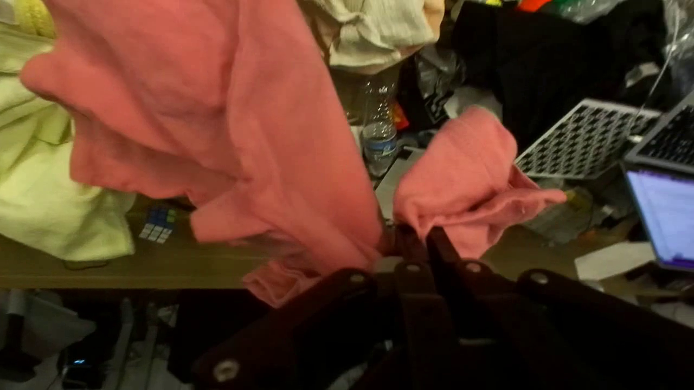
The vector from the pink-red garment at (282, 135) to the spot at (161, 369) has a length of 302.3 centimetres.
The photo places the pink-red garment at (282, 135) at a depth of 16.5 centimetres.
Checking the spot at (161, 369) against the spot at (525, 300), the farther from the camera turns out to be the spot at (161, 369).
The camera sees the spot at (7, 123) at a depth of 36.3 centimetres.
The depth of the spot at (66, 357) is 219.7 centimetres.
